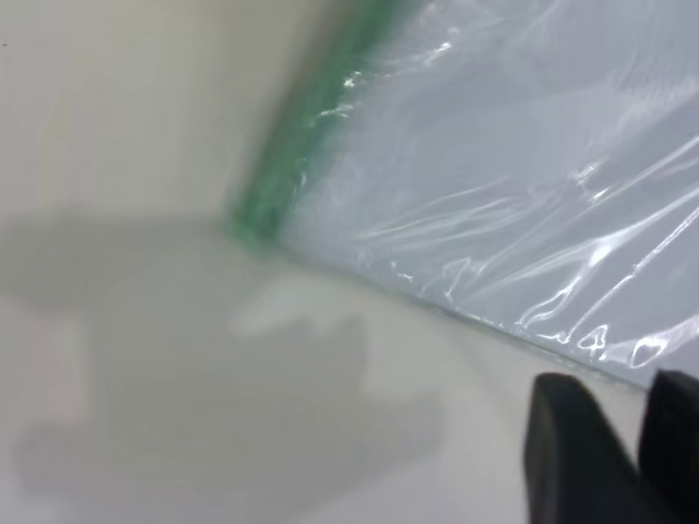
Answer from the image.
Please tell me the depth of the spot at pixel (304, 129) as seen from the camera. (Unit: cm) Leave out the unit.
24.6

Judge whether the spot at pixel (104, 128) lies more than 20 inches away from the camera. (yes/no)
no

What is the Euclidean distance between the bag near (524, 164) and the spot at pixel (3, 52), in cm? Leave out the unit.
19.2

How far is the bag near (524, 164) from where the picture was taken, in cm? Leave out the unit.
27.2

